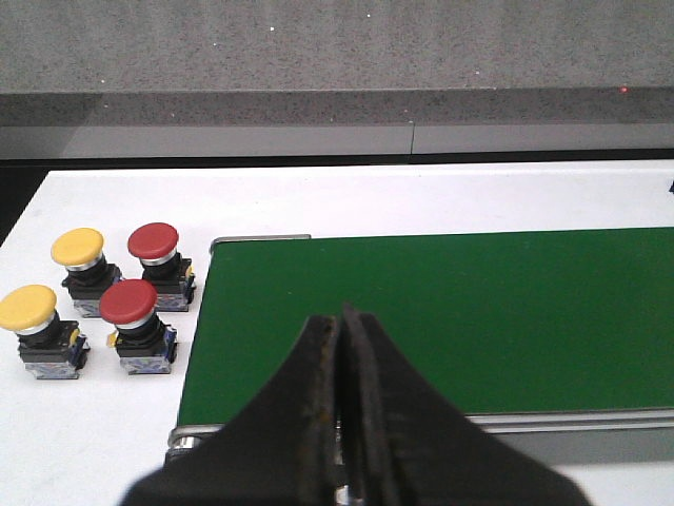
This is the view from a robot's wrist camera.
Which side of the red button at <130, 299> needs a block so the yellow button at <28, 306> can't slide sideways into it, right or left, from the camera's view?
left
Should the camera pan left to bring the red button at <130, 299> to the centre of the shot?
yes
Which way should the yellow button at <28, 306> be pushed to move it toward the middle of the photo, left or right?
right
